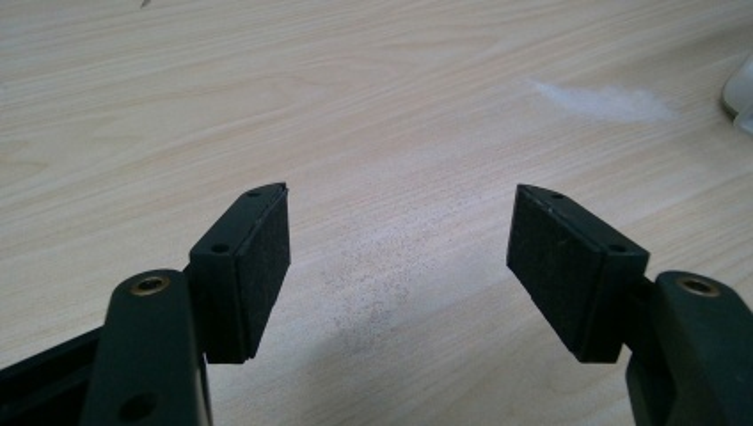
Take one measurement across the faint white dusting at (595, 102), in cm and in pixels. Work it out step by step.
True size ≈ 5.5 cm
Opposite edges: (552, 100), (667, 107)
Size in pixels = sqrt((667 - 552)^2 + (107 - 100)^2) = 115 px
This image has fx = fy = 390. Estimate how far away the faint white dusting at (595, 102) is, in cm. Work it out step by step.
Depth = focal length * true size / size in pixels = 390 * 5.5 / 115 = 18.7 cm
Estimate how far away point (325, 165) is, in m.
0.170
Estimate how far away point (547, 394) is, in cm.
11.4
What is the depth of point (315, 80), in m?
0.207
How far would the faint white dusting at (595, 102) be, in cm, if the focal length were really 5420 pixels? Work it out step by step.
Depth = focal length * true size / size in pixels = 5420 * 5.5 / 115 = 259.2 cm
